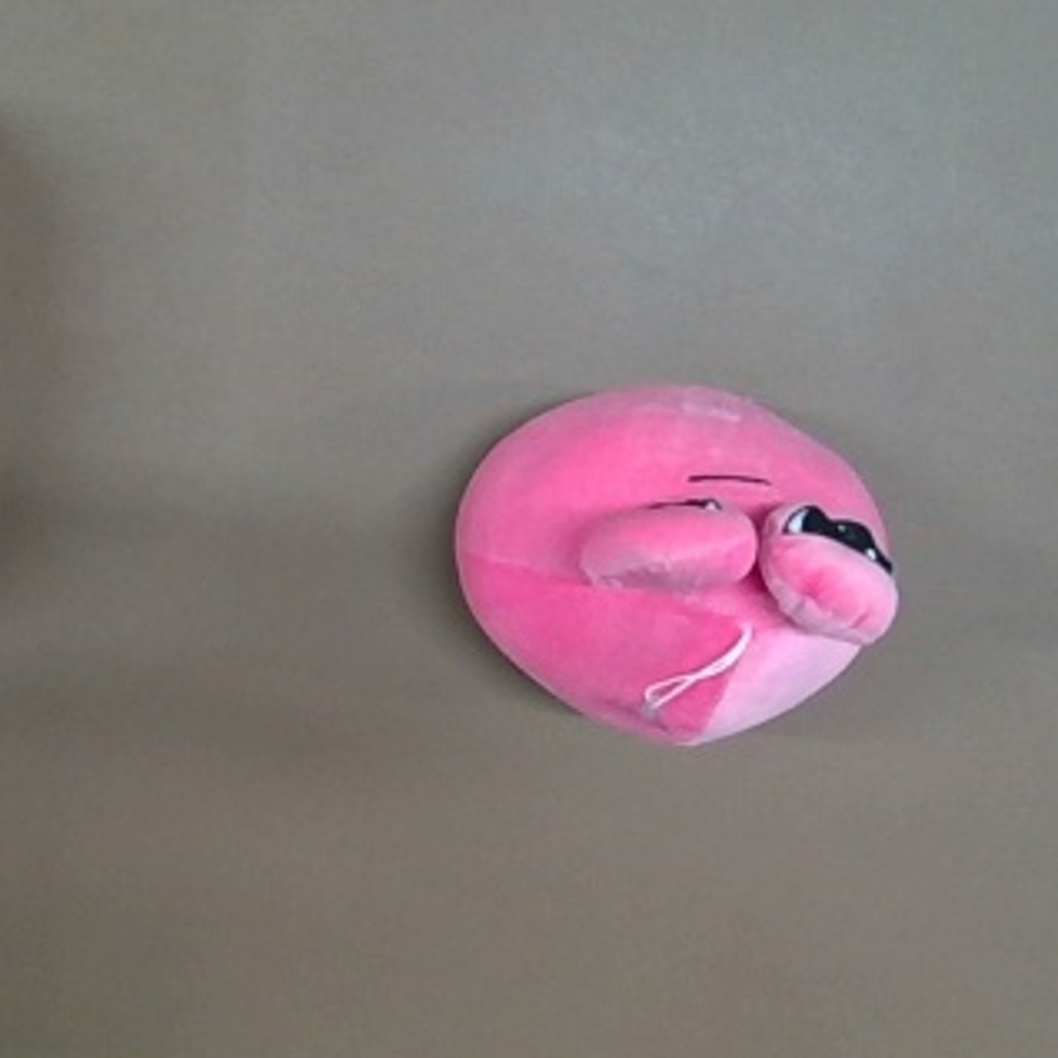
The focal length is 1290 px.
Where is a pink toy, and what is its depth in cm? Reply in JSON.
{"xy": [670, 560], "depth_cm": 45.0}
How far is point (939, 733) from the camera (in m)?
0.653
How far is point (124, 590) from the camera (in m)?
0.654
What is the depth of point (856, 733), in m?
0.655
